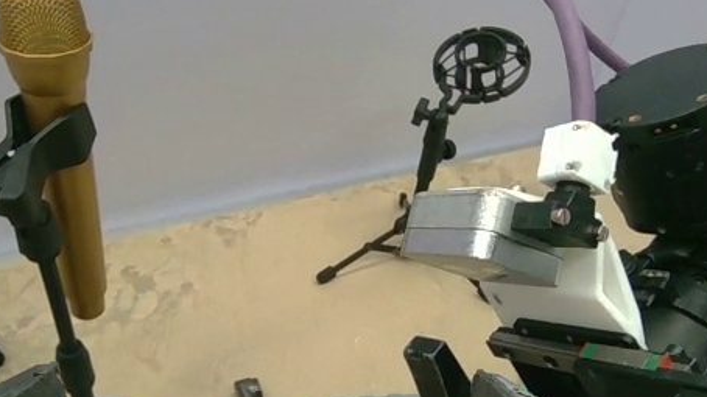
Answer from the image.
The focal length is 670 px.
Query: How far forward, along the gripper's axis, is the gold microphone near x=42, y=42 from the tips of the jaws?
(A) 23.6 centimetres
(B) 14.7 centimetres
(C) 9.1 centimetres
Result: A
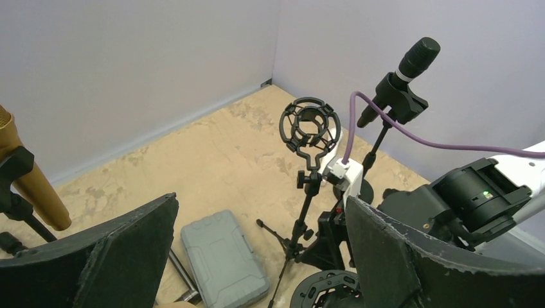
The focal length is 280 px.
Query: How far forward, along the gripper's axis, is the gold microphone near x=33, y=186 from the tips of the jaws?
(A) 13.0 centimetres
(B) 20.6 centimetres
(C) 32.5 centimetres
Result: A
